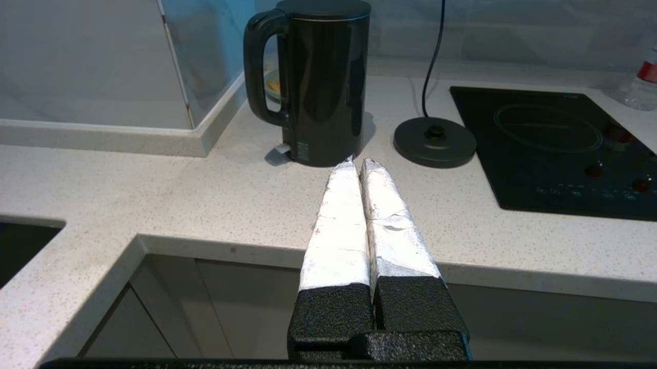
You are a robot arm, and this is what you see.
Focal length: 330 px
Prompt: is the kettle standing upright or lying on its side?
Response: standing upright

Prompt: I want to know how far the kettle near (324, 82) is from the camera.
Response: 45.9 cm

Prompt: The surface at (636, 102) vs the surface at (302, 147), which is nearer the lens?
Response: The surface at (302, 147)

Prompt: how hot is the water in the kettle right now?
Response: i can't tell the temperature of anything inside it from a photo.

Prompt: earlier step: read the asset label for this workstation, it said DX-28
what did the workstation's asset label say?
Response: it said DX-28.

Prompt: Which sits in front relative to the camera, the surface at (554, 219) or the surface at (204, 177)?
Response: The surface at (554, 219)

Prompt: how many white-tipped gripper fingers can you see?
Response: there are two of them.

